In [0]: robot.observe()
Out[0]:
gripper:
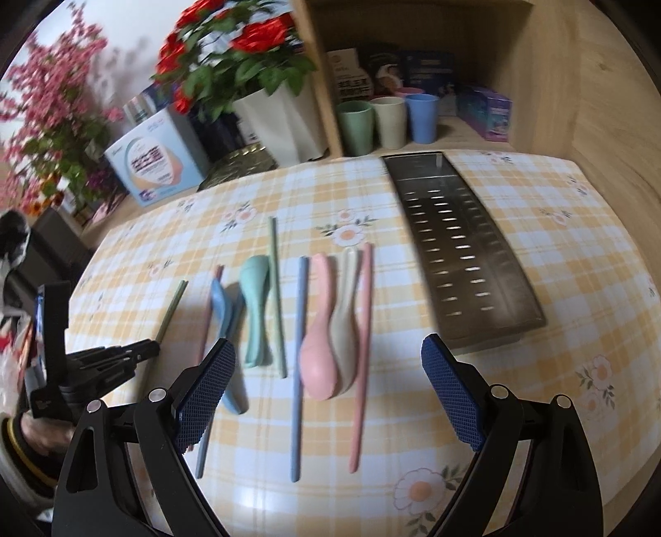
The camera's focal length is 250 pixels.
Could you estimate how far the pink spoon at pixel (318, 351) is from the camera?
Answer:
192 millimetres
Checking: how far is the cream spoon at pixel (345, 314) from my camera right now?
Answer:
228 millimetres
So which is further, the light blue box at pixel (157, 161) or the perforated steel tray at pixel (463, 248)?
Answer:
The light blue box
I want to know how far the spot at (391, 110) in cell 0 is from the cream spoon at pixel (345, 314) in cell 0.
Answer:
396 millimetres
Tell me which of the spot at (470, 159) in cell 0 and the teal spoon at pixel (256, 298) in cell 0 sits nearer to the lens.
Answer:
The teal spoon at pixel (256, 298) in cell 0
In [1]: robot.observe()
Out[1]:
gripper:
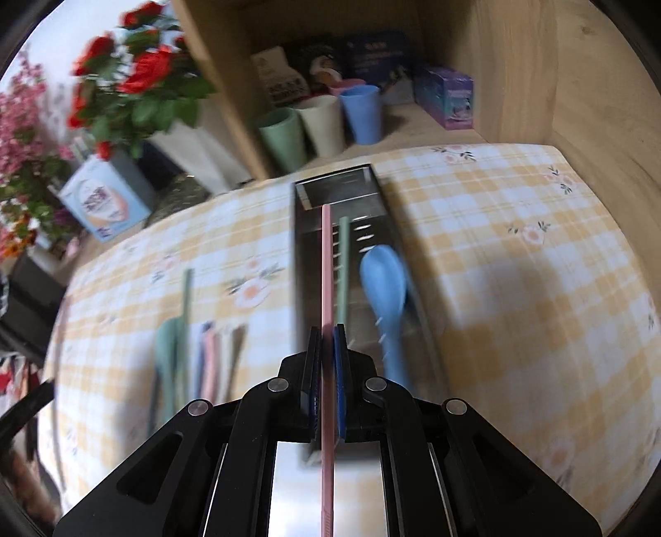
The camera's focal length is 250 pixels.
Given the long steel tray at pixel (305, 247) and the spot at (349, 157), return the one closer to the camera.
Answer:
The long steel tray at pixel (305, 247)
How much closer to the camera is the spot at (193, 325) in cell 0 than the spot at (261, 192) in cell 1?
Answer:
103 millimetres
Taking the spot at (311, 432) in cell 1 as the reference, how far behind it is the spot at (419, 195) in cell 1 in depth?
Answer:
222 millimetres
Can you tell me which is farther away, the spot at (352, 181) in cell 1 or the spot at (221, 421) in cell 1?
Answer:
The spot at (352, 181) in cell 1
